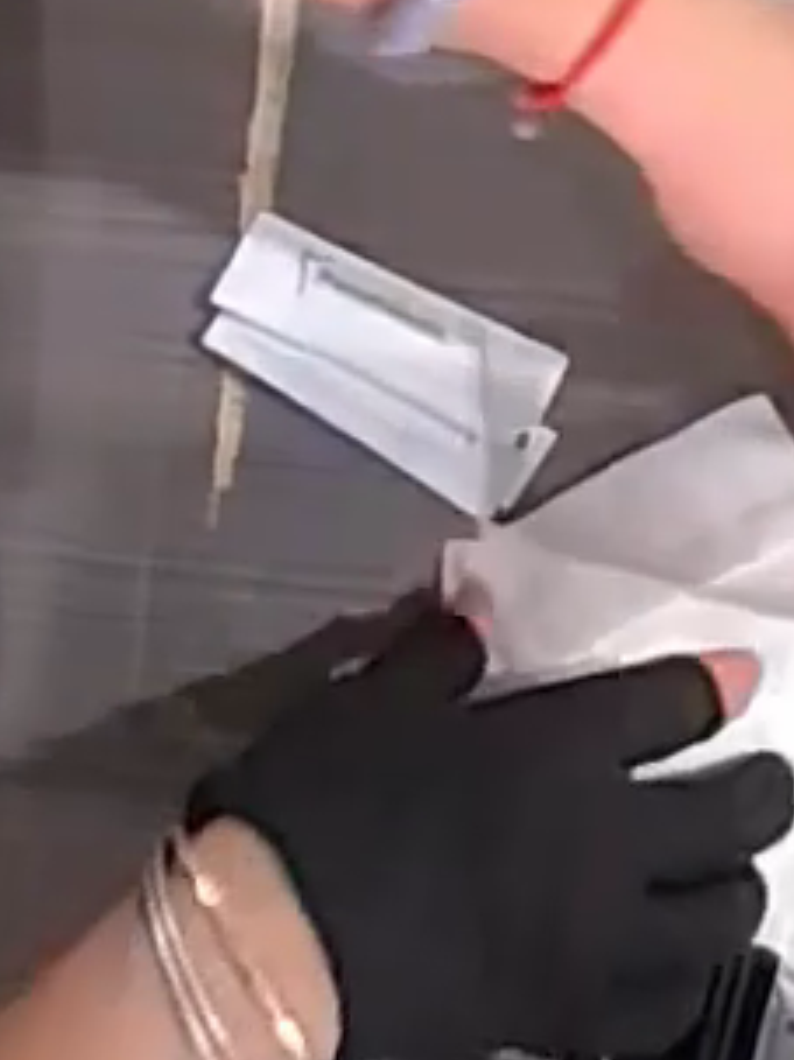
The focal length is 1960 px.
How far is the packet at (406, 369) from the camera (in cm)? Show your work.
Opposite edges: (222, 267), (549, 454)
Physical size ≈ 10.1 cm
Size in the image = √((549 − 222)² + (454 − 267)²) = 377 px
Distance = focal length × physical size / size in the image = 1960 × 10.1 / 377 = 52.5 cm
